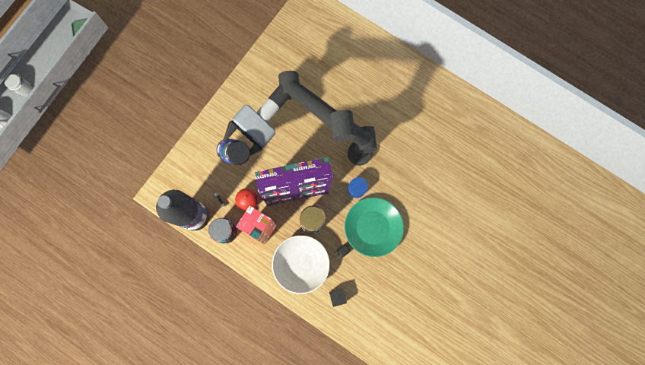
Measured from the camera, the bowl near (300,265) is 1.3 metres away.
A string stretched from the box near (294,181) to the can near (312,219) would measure 0.2 metres.
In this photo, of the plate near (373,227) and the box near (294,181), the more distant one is the plate.
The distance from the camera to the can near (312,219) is 1.3 metres.
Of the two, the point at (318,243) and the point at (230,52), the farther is the point at (230,52).
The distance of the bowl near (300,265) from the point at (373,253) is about 0.2 metres.
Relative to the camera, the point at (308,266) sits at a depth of 1.3 metres.
